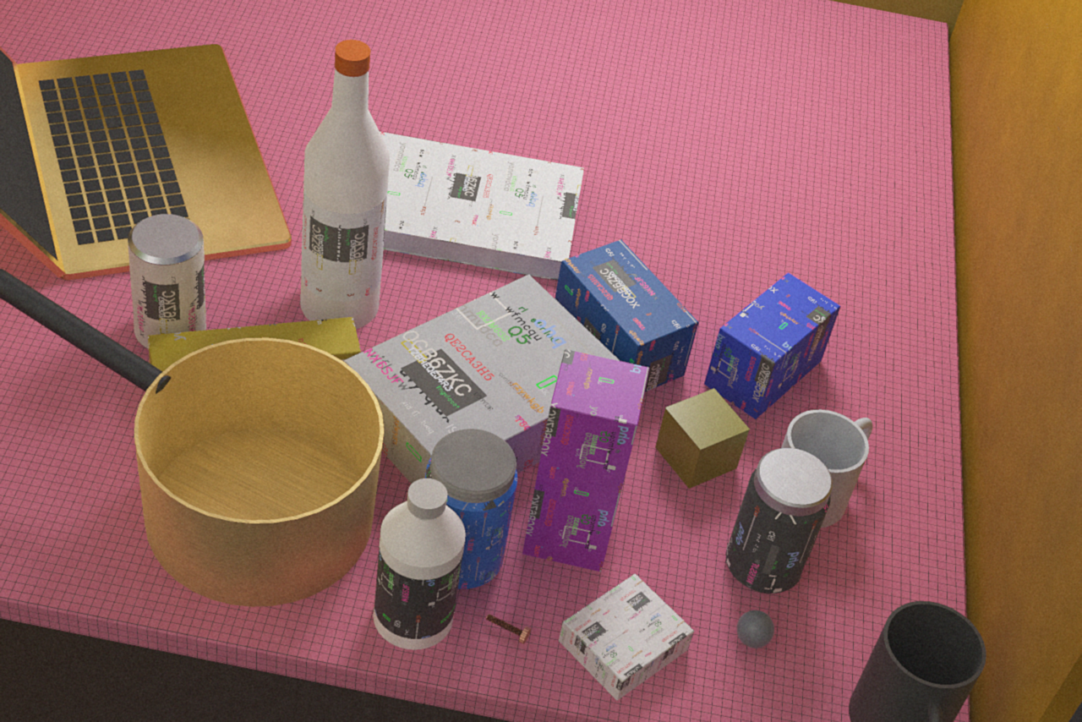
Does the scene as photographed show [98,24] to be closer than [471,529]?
No

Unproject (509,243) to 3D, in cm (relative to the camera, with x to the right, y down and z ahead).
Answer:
(-3.2, -11.7, 168.4)

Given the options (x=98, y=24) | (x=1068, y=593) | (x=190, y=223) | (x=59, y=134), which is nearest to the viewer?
(x=1068, y=593)

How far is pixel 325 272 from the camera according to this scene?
1.556 m

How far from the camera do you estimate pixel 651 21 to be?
2031 mm

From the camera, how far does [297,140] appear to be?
1796 mm

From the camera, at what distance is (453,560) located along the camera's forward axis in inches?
51.32

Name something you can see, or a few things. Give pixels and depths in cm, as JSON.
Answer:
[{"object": "jar", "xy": [778, 520], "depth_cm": 137.9}]

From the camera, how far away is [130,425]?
4.911 feet

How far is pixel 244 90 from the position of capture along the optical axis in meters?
1.843

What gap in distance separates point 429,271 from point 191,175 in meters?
0.269

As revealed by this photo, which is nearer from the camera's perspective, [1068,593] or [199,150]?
[1068,593]

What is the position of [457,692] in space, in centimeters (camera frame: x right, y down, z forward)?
(-6.7, 26.7, 135.1)

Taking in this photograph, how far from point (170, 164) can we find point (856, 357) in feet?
2.378

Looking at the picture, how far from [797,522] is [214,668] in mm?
1290

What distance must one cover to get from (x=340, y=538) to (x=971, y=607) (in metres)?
0.564

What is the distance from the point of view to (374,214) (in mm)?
1518

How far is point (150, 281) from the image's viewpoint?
1.490 m
